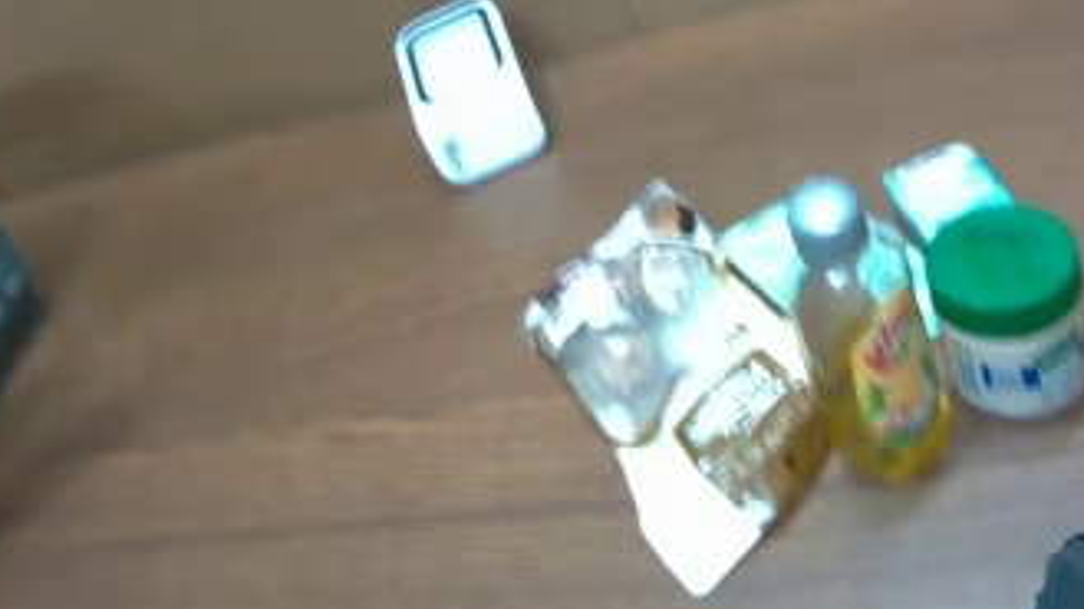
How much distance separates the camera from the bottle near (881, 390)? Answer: 18.6 in.
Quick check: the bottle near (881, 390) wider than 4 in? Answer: No.
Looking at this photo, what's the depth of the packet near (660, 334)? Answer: 23.9 in.
